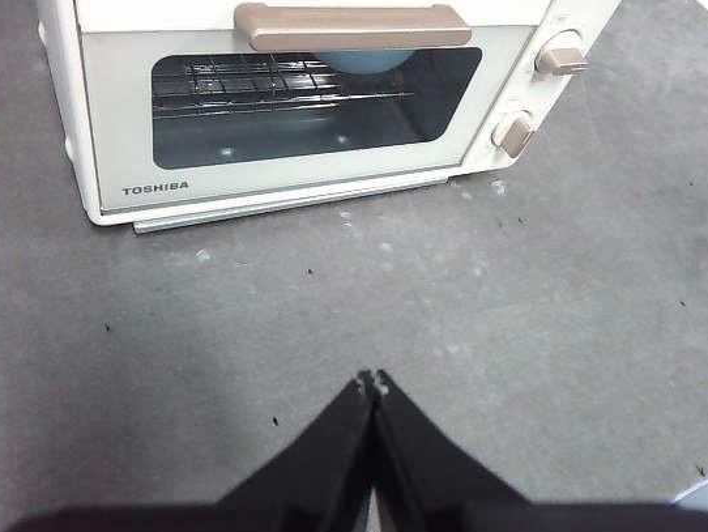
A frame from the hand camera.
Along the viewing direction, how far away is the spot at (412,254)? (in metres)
About 0.488 m
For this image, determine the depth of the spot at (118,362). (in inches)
About 14.8 in
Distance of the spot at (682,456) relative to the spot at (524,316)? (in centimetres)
About 15.4 cm
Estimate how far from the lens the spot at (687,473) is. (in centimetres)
About 43.4 cm
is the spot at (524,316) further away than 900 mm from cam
No
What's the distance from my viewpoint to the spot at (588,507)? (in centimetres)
About 5.6 cm
